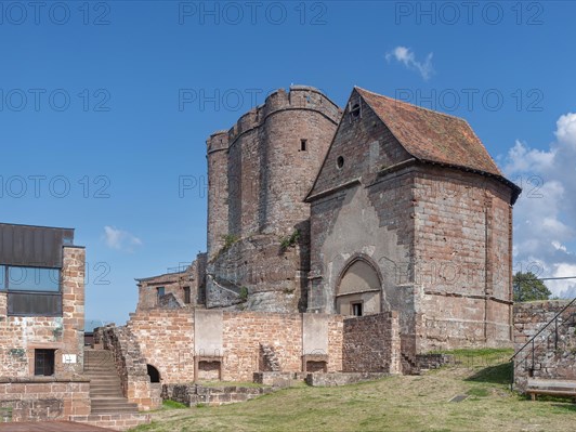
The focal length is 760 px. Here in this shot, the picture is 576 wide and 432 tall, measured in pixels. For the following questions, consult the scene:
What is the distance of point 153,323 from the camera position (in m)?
26.2

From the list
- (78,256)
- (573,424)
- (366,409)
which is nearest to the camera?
(573,424)

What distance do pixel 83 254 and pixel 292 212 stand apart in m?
20.1

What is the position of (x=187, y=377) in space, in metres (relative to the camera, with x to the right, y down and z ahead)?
(-3.50, 5.64, 26.49)

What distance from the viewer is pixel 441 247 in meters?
29.2

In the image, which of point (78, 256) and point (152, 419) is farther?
point (78, 256)

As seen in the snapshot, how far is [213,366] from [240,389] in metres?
4.22

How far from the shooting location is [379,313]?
28.7 meters

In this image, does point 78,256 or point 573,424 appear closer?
point 573,424

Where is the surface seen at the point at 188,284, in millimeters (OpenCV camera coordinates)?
(-6893, 4746, 52752)

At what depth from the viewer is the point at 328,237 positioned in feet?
111

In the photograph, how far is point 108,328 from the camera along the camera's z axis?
85.2 ft

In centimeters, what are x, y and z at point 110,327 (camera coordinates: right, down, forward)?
(-602, 379, 2579)

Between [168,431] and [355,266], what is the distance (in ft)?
52.8

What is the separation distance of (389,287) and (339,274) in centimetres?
361

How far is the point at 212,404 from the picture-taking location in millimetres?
22569

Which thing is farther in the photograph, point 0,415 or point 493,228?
point 493,228

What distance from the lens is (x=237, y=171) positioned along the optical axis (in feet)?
162

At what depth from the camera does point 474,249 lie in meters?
30.1

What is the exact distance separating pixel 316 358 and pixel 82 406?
37.8 feet

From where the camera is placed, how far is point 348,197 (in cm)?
3279

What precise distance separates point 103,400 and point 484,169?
1800 cm

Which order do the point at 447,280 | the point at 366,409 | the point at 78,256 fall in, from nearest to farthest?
the point at 366,409 → the point at 78,256 → the point at 447,280
